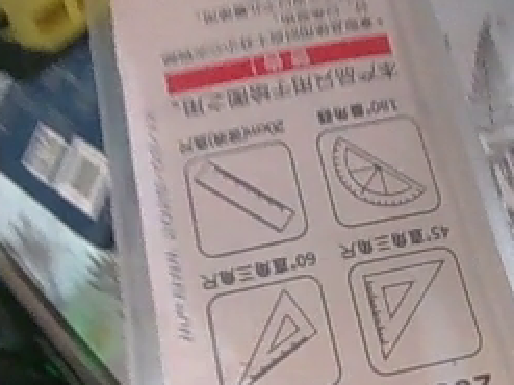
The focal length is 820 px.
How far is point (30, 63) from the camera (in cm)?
22.1
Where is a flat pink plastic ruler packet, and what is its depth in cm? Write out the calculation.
Position in the image: (336, 242)
Endpoints: (138, 328), (491, 196)
Span in the image = √((491 - 138)² + (328 - 196)²) = 377 px
Physical span ≈ 8.0 cm
Distance from the camera = focal length · physical span / span in the image = 820 · 8.0 / 377 = 17.4 cm
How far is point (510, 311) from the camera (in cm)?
16.6
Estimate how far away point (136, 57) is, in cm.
19.3
